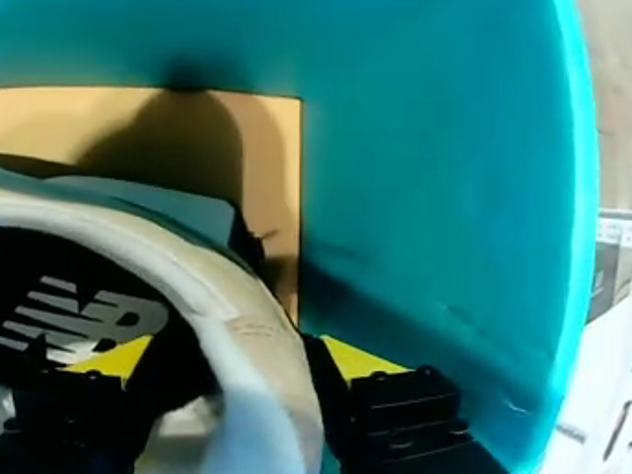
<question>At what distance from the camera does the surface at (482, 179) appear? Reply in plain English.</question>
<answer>Close to 0.080 meters.</answer>
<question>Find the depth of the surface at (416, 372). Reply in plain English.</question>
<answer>About 0.089 meters from the camera.</answer>
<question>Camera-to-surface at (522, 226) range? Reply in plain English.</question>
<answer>0.071 meters or so.</answer>
